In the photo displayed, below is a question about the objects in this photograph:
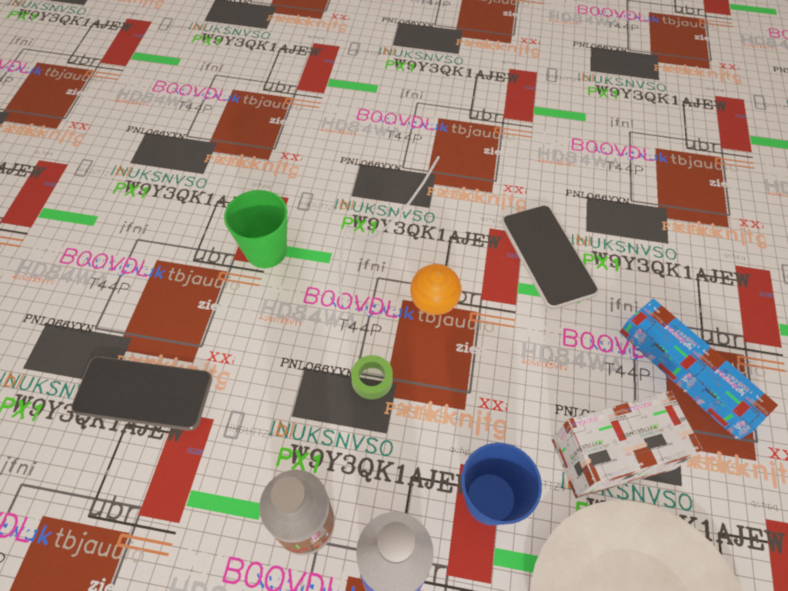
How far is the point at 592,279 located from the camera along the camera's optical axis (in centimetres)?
83.1

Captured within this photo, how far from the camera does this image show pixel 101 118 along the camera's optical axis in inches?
38.53

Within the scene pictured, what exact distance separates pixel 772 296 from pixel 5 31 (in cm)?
129.5

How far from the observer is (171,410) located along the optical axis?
0.730 metres

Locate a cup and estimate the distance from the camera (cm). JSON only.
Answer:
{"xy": [500, 484], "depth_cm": 69.7}

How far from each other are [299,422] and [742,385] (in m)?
0.520

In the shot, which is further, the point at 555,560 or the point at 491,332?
the point at 491,332

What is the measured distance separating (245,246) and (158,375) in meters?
0.189

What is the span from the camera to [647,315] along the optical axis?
0.770 metres

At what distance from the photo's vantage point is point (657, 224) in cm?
89.0

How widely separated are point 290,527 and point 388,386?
0.219 meters

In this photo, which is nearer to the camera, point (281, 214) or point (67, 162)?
point (281, 214)

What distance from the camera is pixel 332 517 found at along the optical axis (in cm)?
64.0

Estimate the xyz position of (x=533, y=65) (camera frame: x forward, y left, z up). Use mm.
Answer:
(1056, -238, 391)

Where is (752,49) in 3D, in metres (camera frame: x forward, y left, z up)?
(1.085, -0.627, 0.430)

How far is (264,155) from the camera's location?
0.945m

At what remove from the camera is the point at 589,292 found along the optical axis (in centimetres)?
82.0
